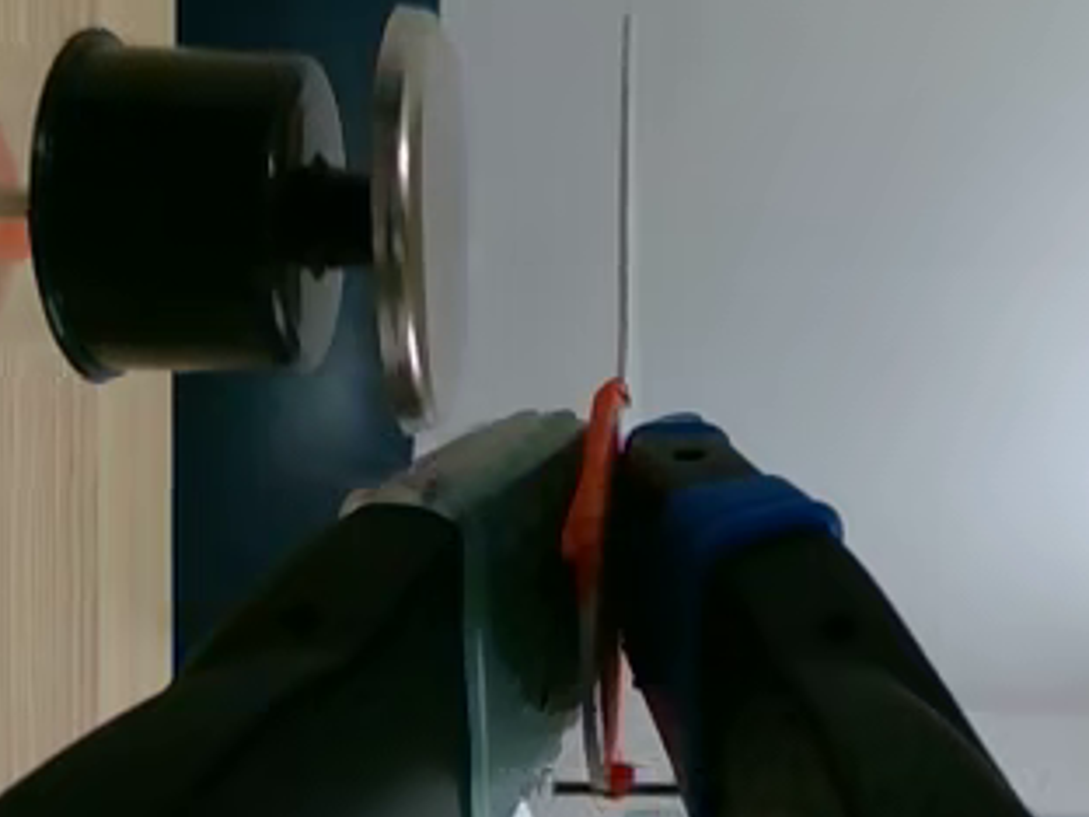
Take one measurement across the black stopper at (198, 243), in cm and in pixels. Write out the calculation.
Real size ~ 3.5 cm
Edges: (198, 54), (198, 368)
Apparent size = 368 - 54 = 314 px
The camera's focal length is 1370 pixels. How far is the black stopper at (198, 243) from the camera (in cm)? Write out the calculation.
Distance from the camera = focal length * real size / apparent size = 1370 * 3.5 / 314 = 15.3 cm
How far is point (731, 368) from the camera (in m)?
1.62
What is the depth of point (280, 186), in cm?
14.7
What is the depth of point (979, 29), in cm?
117.0
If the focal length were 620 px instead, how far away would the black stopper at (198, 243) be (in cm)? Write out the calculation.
Distance from the camera = focal length * real size / apparent size = 620 * 3.5 / 314 = 6.9 cm
